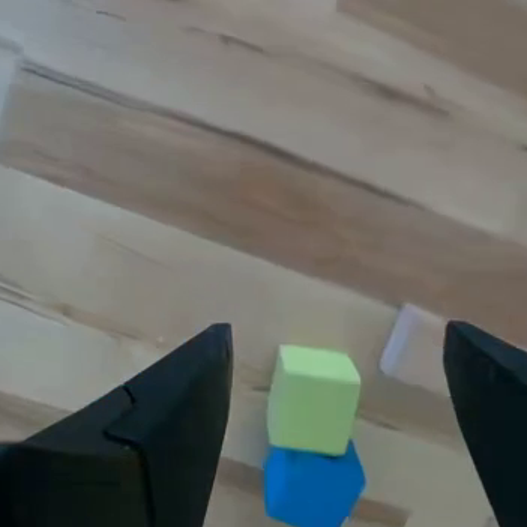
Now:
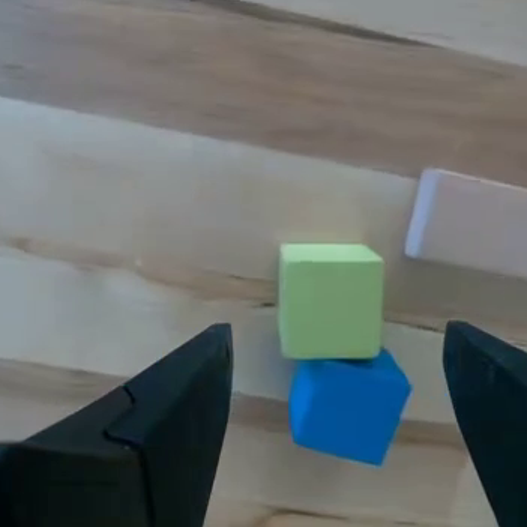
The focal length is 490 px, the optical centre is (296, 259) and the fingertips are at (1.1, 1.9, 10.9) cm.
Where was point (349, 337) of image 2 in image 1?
[324, 432]
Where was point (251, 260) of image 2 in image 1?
[253, 352]
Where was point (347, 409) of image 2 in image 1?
[317, 496]
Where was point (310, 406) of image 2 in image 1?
[283, 486]
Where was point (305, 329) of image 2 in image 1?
[290, 419]
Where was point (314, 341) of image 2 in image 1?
[295, 432]
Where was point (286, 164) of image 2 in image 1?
[293, 281]
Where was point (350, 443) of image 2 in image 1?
[311, 520]
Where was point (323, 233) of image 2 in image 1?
[315, 341]
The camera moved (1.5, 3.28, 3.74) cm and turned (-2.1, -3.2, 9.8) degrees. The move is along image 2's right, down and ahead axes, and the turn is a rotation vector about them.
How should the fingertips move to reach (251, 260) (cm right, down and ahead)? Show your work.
Match in image 1: (253, 352)
Lens distortion: small
Without the rotation = (253, 352) rotated by (2.1, 3.2, -9.8) degrees = (295, 337)
Shift in y = 337 − 260 = 77 px
Pixels from centre = 337 − 259 = 78 px
Depth = (focal length × move down − pixels from centre × move ahead) / shift = (490 × 3.28 − 78 × 3.74) / 77 = (1607.2 − 291.72) / 77 = 1315.48 / 77 = 17.1 cm
Right of the camera = (x − centre x) × depth / focal length = (251 − 296) × 17.1 / 490 = -1.6 cm
Down from the camera = (y − centre y) × depth / focal length = (260 − 259) × 17.1 / 490 = 0.0 cm
From the fingertips = (right, down, depth) − fingertips = (-1.6, 0.0, 17.1) − (1.1, 1.9, 10.9) = (-2.7, -1.9, 6.2) cm
Between the fingers? no
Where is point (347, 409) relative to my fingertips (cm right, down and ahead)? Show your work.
Match in image 1: (317, 496)
Lens distortion: small
Without the rotation = (317, 496) rotated by (2.1, 3.2, -9.8) degrees = (382, 466)
Shift in y = 466 − 409 = 57 px
Pixels from centre = 466 − 259 = 207 px
Depth = (focal length × move down − pixels from centre × move ahead) / shift = (490 × 3.28 − 207 × 3.74) / 57 = (1607.2 − 774.18) / 57 = 833.02 / 57 = 14.6 cm
Right of the camera = (x − centre x) × depth / focal length = (347 − 296) × 14.6 / 490 = 1.5 cm
Down from the camera = (y − centre y) × depth / focal length = (409 − 259) × 14.6 / 490 = 4.5 cm
From the fingertips = (right, down, depth) − fingertips = (1.5, 4.5, 14.6) − (1.1, 1.9, 10.9) = (0.4, 2.6, 3.7) cm
Between the fingers? no
